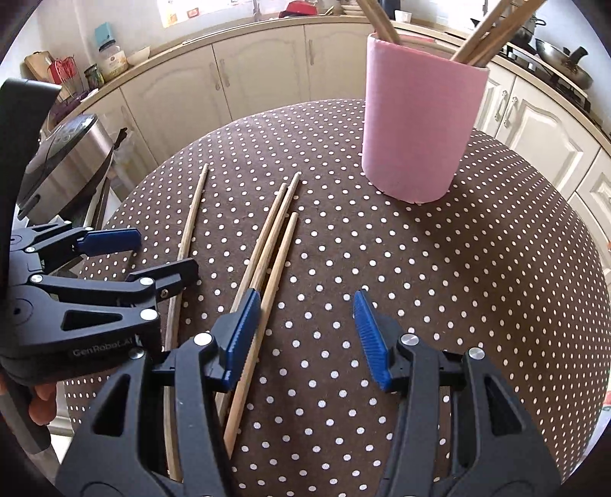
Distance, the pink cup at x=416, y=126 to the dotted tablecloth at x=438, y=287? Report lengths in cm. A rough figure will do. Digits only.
9
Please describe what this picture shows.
The picture shows black grippers with blue tips over a table with a brown, white-dotted covering, on which thin wooden sticks lie near a pink cup holding more sticks, with kitchen cabinets in the background.
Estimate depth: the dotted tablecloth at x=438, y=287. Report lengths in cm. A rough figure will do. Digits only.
12
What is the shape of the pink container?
Roughly cylindrical
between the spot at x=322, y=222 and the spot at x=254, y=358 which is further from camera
spot at x=322, y=222
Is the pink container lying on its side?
No, the pink container is standing upright.
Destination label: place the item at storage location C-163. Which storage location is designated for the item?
The designated storage location is C-163.
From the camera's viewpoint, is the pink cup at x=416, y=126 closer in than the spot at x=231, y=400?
no
